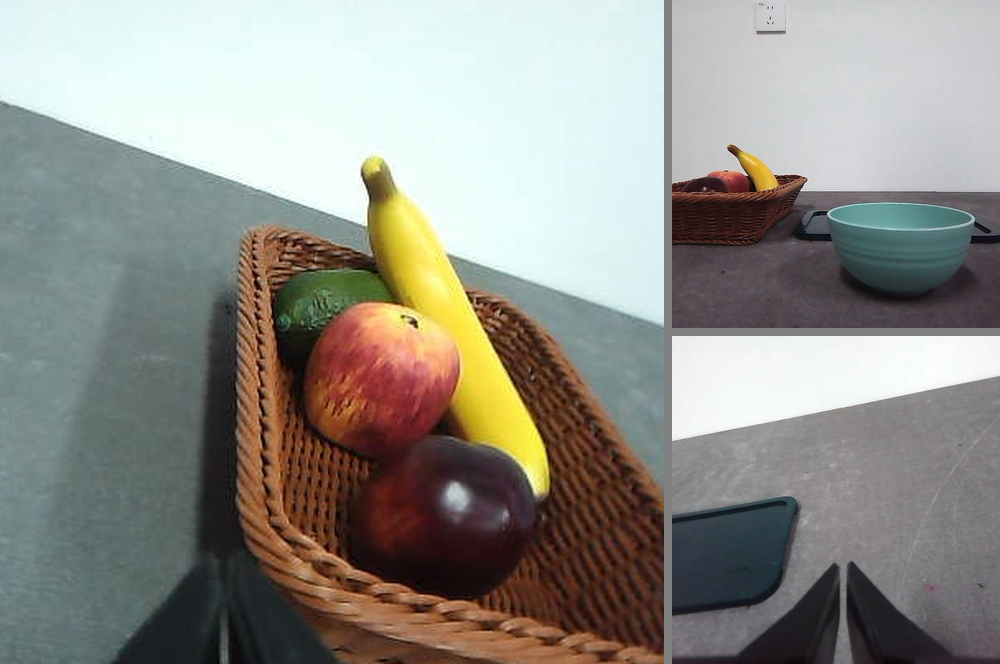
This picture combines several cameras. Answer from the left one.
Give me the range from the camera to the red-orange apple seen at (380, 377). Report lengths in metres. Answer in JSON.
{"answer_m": 0.333}
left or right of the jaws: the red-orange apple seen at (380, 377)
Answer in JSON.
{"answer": "right"}
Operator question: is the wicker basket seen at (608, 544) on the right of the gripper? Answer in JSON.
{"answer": true}
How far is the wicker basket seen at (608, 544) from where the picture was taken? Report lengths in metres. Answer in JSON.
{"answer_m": 0.325}
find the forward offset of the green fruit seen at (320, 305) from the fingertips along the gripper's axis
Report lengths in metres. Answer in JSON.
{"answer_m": 0.278}
